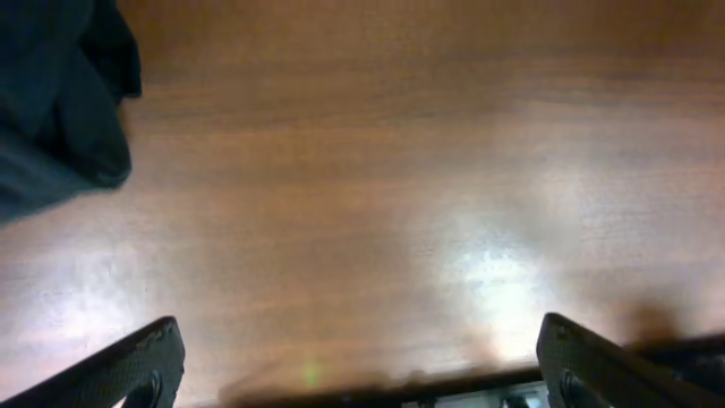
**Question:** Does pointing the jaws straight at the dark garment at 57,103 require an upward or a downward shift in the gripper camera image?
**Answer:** Up

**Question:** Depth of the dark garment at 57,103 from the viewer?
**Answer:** Approx. 0.159 m

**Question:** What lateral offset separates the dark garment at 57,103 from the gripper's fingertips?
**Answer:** Left by 0.133 m

